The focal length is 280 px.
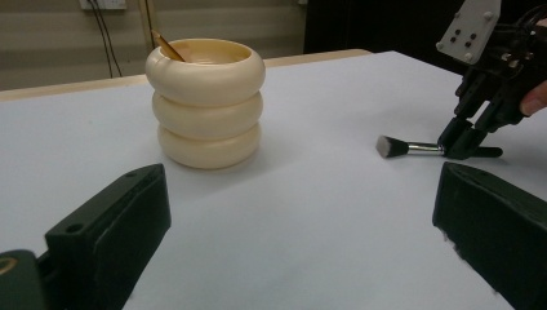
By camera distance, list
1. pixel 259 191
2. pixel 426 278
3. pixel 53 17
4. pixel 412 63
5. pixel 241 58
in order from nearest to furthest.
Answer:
pixel 426 278 → pixel 259 191 → pixel 241 58 → pixel 412 63 → pixel 53 17

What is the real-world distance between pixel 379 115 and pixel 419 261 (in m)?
0.23

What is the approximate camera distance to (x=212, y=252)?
0.20m

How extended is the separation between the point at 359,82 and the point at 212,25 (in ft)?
4.11

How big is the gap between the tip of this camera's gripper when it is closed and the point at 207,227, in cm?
12.5

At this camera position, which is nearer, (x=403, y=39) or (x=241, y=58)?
(x=241, y=58)

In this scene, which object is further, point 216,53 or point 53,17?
point 53,17

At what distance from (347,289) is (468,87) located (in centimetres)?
26.7

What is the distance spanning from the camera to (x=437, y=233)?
0.23 m

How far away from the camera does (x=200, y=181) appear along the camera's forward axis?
0.25 meters

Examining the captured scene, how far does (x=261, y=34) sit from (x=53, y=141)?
1.59 metres

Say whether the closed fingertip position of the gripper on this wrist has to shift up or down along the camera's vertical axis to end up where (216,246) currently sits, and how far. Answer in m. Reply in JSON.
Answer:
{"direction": "down", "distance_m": 0.058}

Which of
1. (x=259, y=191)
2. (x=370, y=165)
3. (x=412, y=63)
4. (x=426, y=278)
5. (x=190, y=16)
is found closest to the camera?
(x=426, y=278)

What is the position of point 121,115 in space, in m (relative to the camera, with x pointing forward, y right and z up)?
(0.334, -0.182, 0.047)

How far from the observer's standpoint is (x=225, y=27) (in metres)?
1.54

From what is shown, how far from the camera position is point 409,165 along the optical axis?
0.30 meters

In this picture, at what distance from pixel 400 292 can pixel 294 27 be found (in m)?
1.86

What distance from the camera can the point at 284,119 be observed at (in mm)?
359

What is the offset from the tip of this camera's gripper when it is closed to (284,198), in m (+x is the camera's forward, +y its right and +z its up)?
(0.131, 0.000, -0.030)

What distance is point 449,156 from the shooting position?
1.024 ft

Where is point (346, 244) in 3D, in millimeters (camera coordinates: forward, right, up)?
(210, 54, -67)

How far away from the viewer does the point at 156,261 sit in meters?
0.19

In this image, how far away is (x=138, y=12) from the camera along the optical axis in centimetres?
126.4

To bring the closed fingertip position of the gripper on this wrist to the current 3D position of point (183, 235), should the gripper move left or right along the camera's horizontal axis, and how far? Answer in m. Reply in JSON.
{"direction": "left", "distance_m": 0.075}

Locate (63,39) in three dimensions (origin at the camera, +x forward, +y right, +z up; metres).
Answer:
(1.141, -0.864, 0.475)

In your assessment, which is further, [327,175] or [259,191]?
[327,175]

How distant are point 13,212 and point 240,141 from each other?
0.597 ft
